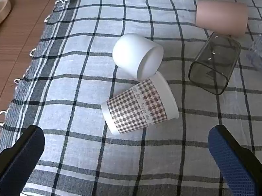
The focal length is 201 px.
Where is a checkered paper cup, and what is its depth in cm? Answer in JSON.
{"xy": [140, 106], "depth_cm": 25.5}
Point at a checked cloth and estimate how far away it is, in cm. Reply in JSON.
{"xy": [96, 158], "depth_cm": 27.1}
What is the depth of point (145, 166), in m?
0.259
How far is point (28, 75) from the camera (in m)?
0.373
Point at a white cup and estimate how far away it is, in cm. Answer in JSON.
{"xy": [137, 57], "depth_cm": 29.8}
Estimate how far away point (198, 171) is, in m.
0.245
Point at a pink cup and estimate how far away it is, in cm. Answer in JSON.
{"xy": [222, 18], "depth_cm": 35.8}
